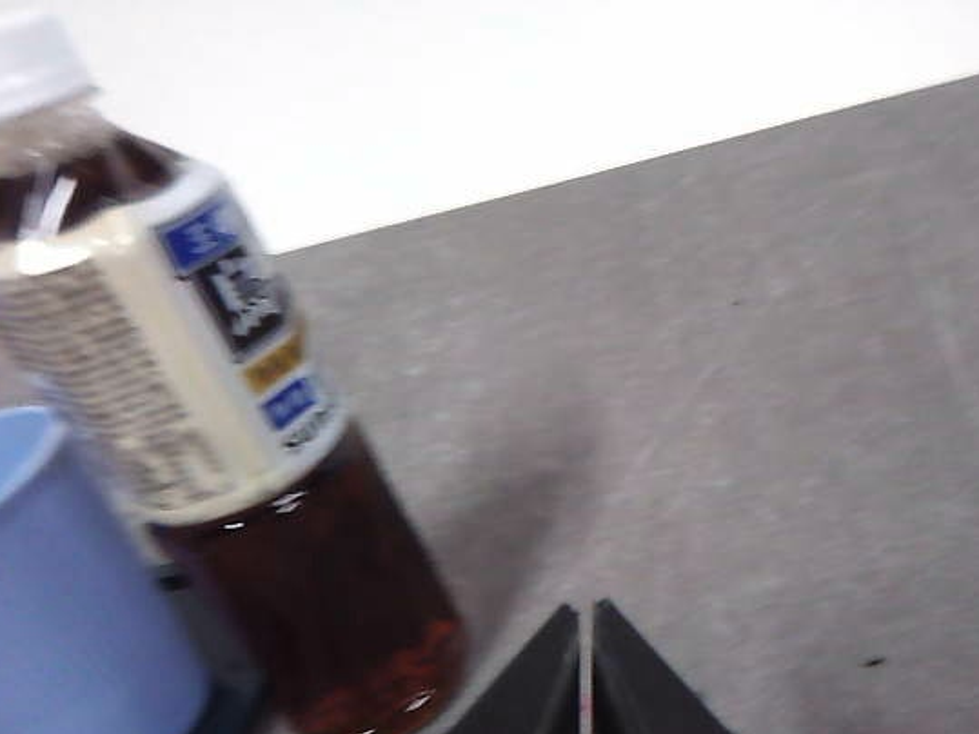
Q1. If I push the blue cup from its left side, will it move toward the centre or away from the centre of the photo? Answer in JSON.
A1. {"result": "toward the centre"}

Q2. Pulling a blind down over this picture from the top, which disappears first: the bottle at (140, 300) or the blue cup? Answer in JSON.
A2. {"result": "the bottle"}

Q3. Would the centre of the photo get closer to the blue cup if the blue cup were nudged slightly leftward? Answer in JSON.
A3. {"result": "no"}

Q4. With 12 o'clock as straight ahead, which is closer to the direction of the bottle at (140, 300) for a viewer at the camera looking where it looks: 9 o'clock or 3 o'clock? Answer in JSON.
A4. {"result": "9 o'clock"}

Q5. If someone viewed this photo upside down, would the blue cup look lower than the bottle at (140, 300) to them? Answer in JSON.
A5. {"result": "no"}

Q6. To tap the bottle at (140, 300) on the edge nearest to the gripper, which edge should the gripper aim for, right or left as seen by the camera? Answer in JSON.
A6. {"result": "right"}

